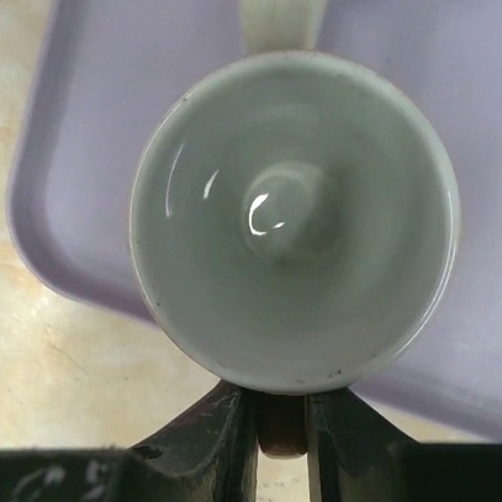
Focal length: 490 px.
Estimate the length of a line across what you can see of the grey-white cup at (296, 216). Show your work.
True size ≈ 6.8 cm
Endpoints: (198, 363), (388, 81)
Size in pixels = √((388 − 198)² + (363 − 81)²) = 340 px
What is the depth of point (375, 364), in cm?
10.1
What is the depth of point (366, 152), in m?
0.110
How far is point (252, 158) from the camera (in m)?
0.117
